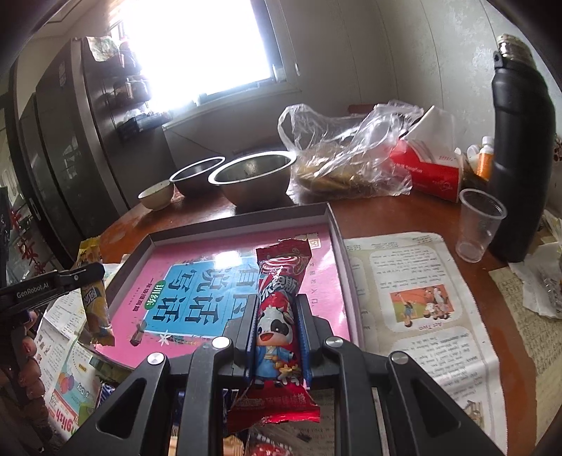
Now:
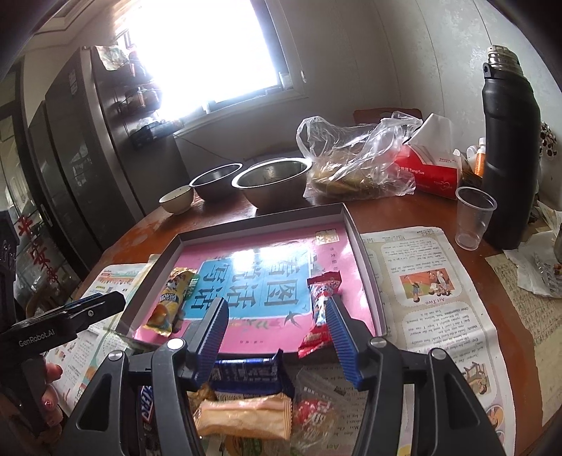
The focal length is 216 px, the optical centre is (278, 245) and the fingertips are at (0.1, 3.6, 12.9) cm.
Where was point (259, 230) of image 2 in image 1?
[233, 231]
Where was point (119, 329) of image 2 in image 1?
[83, 338]
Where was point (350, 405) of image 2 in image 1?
[317, 450]
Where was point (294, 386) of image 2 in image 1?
[248, 432]
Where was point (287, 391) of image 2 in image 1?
[241, 434]
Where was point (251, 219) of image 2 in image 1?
[226, 218]
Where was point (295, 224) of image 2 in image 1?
[274, 226]
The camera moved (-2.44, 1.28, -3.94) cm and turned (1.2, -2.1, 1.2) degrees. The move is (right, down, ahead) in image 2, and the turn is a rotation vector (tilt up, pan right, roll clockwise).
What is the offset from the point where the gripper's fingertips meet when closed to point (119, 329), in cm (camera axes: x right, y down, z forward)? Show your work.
Match in image 1: (83, 338)
Lens distortion: too large to triangulate
Estimated depth ≈ 20.7 cm
Right of the camera ≈ -20.5 cm
Down from the camera ≈ 10.8 cm
Offset = (right, down, depth) − fingertips = (-20.5, 10.8, 20.7) − (0.1, 3.6, 12.9) = (-20.6, 7.2, 7.8) cm
Would the fingertips close on that exact spot? no
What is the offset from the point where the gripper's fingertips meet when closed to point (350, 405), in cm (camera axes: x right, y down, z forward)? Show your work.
Match in image 1: (317, 450)
Lens distortion: too large to triangulate
Estimated depth ≈ 13.3 cm
Right of the camera ≈ 5.9 cm
Down from the camera ≈ 13.1 cm
Offset = (right, down, depth) − fingertips = (5.9, 13.1, 13.3) − (0.1, 3.6, 12.9) = (5.8, 9.5, 0.4) cm
Would the fingertips close on that exact spot? no
